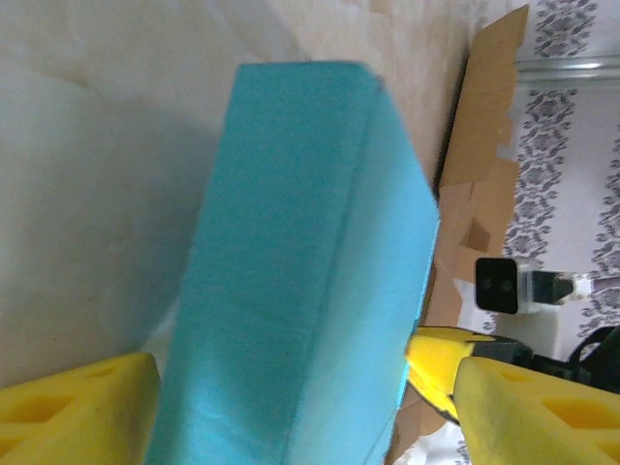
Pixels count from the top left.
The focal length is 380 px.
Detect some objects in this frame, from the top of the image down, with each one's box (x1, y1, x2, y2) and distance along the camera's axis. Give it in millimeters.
1. brown cardboard box: [386, 6, 529, 464], 532 mm
2. small black camera: [475, 258, 519, 315], 287 mm

